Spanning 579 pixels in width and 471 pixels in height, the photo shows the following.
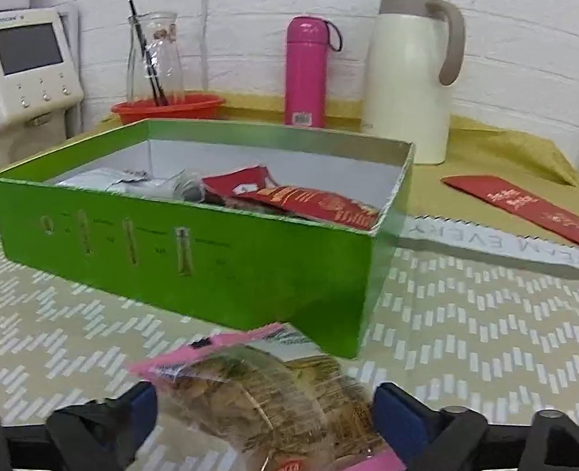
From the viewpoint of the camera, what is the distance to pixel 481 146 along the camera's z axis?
2.072ft

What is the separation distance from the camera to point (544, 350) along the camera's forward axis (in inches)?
8.46

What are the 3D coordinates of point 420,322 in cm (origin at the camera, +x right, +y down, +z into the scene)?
(7.6, 4.9, 23.9)

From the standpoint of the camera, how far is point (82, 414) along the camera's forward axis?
0.284ft

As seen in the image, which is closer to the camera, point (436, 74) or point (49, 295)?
point (49, 295)

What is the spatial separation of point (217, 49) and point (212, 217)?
61.1cm

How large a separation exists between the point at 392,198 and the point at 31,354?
21.0cm

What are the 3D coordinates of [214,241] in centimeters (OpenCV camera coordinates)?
(-3.6, 0.3, 20.8)

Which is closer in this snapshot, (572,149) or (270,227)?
(270,227)

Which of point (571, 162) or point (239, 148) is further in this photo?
point (571, 162)

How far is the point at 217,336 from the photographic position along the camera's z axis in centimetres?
18.5

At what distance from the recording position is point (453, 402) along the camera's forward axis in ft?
0.587

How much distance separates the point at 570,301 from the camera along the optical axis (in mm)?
262

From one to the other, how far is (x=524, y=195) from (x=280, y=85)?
43.4 cm

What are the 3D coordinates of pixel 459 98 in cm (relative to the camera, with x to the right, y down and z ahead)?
(27.4, -22.5, 64.1)

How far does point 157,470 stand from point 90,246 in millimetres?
149

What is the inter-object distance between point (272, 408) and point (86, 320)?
0.490ft

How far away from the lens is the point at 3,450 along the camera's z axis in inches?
2.41

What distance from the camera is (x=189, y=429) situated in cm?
16.4

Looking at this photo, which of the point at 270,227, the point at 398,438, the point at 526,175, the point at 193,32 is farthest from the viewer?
the point at 193,32

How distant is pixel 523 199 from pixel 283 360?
42.5 cm

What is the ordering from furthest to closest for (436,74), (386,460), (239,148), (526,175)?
(526,175), (436,74), (239,148), (386,460)

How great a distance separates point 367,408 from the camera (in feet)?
0.493
